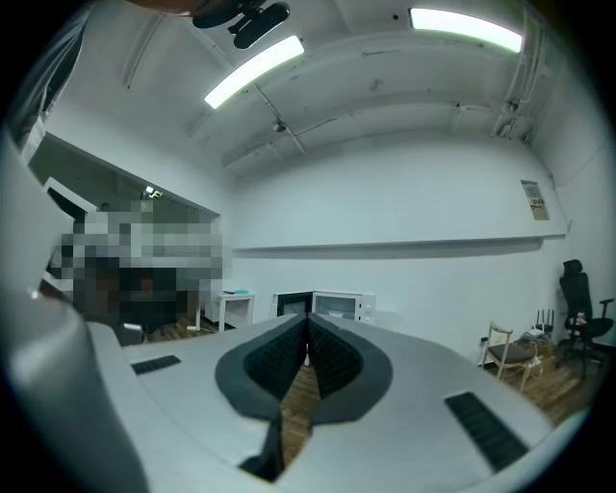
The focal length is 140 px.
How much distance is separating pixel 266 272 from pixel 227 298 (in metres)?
0.63

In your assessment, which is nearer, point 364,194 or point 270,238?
point 364,194

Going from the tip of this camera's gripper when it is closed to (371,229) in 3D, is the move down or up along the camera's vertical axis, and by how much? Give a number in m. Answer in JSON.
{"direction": "up", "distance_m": 0.223}

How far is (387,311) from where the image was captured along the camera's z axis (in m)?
1.27

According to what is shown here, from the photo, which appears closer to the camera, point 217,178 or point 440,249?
point 440,249

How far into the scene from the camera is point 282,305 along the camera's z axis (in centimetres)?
67.9

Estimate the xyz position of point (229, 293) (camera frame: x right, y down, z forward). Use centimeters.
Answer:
(-104.1, 61.8, 174.7)

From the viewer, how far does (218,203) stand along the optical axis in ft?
7.73

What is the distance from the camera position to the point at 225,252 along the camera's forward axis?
2.36m

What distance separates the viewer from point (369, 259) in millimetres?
1460

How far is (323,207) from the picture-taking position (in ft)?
5.48

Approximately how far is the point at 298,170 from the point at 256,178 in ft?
2.96

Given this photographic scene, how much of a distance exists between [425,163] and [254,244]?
2.42 m

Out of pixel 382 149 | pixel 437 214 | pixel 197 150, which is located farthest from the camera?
pixel 197 150

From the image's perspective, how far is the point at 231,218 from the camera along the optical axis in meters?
2.49

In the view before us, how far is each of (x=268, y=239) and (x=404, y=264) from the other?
66.16 inches

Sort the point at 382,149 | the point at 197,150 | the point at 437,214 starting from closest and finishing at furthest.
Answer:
1. the point at 437,214
2. the point at 382,149
3. the point at 197,150

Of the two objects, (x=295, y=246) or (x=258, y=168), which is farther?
(x=258, y=168)

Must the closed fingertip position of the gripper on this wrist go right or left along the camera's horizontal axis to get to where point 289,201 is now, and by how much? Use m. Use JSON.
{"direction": "left", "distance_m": 0.250}

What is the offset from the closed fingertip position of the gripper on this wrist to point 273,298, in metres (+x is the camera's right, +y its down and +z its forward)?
(-0.156, 0.196, 0.554)

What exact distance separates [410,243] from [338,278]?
83.2 centimetres

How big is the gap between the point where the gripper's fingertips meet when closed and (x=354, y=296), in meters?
0.81

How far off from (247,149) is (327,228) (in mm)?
1937

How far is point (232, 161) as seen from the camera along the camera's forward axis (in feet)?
7.28

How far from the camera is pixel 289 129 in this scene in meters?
1.57

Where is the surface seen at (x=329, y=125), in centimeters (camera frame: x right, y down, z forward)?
(27.8, -156.0, 154.7)

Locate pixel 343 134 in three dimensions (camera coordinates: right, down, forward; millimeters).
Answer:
(474, -1519, 1651)
